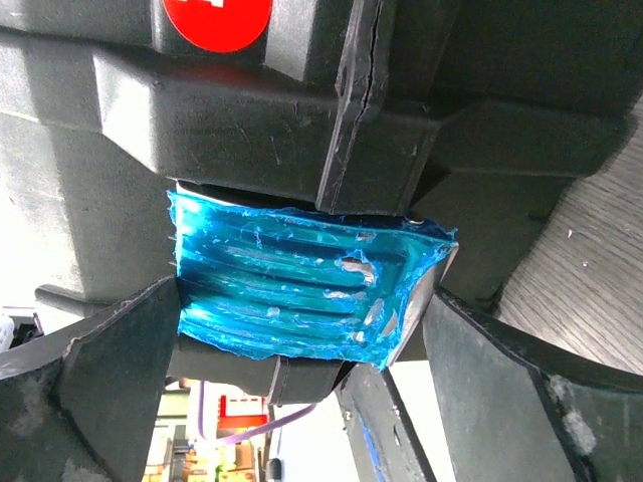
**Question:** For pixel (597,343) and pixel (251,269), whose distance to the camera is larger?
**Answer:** pixel (597,343)

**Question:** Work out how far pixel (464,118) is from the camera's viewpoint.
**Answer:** approx. 11.9 cm

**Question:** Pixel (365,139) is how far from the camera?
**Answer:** approx. 9.3 cm

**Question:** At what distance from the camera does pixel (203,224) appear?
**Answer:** approx. 11.0 cm

